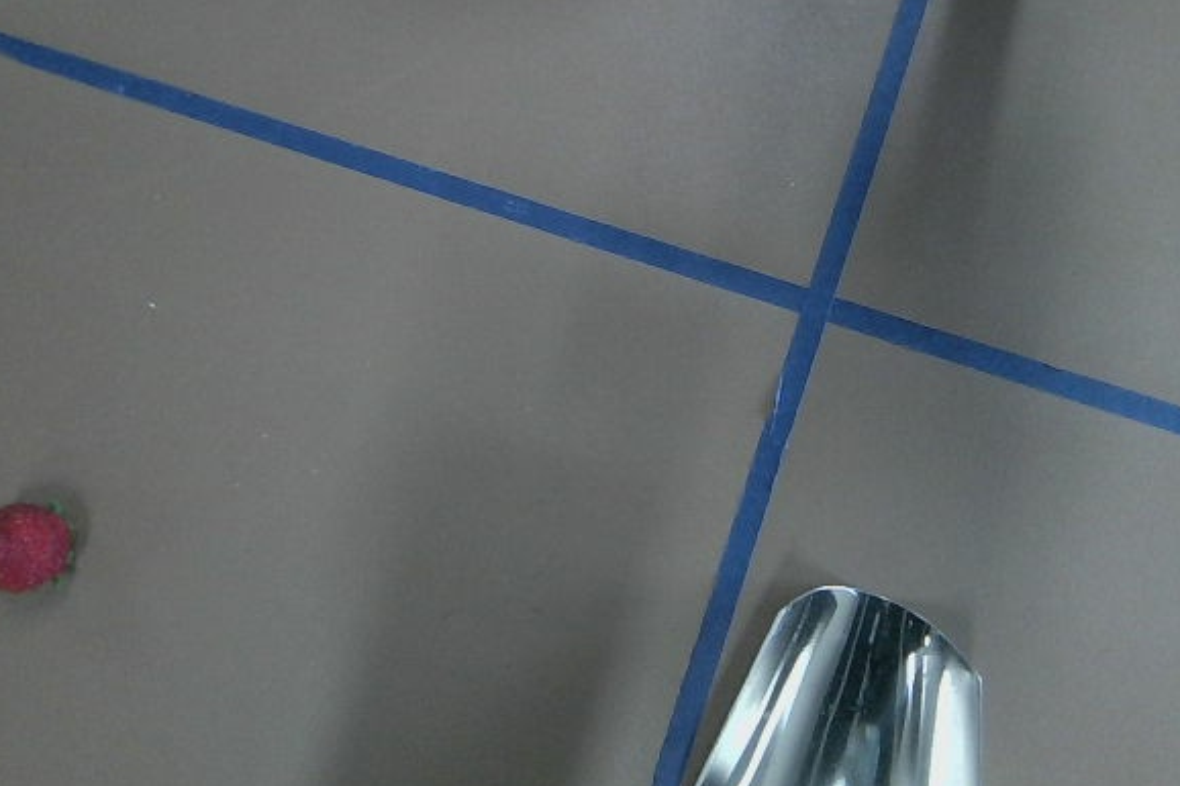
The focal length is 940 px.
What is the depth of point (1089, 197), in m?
0.355
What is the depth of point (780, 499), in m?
0.343
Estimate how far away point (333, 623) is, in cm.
34.2
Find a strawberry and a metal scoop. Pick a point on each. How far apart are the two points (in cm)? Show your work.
Strawberry: pixel (21, 548), depth: about 32.8 cm
Metal scoop: pixel (844, 713), depth: about 31.4 cm
Gap in the image plane: about 28.8 cm
Depth gap = 32.8 - 31.4 = 1.4 cm
Straight-line distance = sqrt(gap in the image plane^2 + depth gap^2) = sqrt(28.8^2 + 1.4^2) = 28.8 cm
